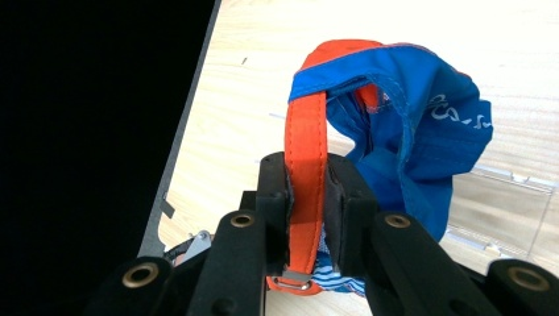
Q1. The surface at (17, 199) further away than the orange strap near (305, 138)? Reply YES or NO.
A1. YES

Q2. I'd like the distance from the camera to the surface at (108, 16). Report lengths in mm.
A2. ~991 millimetres

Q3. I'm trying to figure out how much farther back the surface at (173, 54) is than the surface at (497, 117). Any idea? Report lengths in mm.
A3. ~921 millimetres

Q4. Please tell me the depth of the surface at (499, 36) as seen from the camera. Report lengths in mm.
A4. ~296 millimetres

